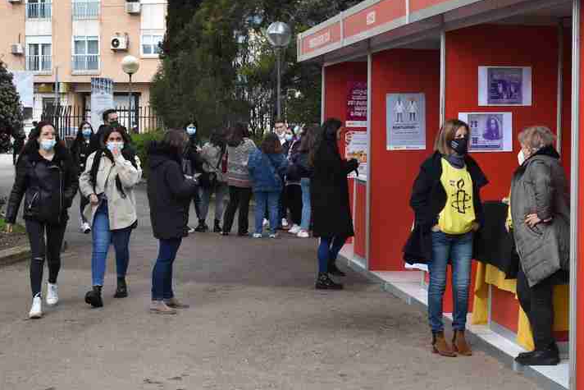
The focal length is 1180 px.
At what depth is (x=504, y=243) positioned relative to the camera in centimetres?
912

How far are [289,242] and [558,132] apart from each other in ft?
26.1

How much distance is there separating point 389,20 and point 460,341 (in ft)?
12.0

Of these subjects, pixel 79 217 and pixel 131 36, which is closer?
pixel 79 217

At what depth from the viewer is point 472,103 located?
1032cm

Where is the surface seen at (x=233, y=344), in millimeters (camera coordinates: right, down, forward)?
(-467, 1188, 9399)

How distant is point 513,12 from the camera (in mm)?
8746

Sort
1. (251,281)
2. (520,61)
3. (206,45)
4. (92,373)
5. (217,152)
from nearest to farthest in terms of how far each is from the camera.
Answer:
(92,373)
(520,61)
(251,281)
(217,152)
(206,45)

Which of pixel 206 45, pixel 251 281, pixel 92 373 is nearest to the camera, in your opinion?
pixel 92 373

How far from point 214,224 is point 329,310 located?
8301 mm

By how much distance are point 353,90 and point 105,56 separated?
157 feet

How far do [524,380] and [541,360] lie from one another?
0.62ft

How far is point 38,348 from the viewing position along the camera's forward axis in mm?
9219

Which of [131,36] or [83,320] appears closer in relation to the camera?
[83,320]

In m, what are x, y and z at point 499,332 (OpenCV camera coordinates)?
(1.69, 1.12, 9.59)

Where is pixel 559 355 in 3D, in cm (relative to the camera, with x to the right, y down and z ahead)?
(194, 116, 853)

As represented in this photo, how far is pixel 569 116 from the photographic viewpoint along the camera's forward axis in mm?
10030

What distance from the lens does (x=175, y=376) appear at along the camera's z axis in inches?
324

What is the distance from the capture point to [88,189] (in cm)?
1123

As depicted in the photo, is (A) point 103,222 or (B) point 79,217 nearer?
(A) point 103,222

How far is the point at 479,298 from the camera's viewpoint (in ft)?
32.8

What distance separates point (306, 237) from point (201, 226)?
1.85 meters

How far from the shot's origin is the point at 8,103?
1489 centimetres
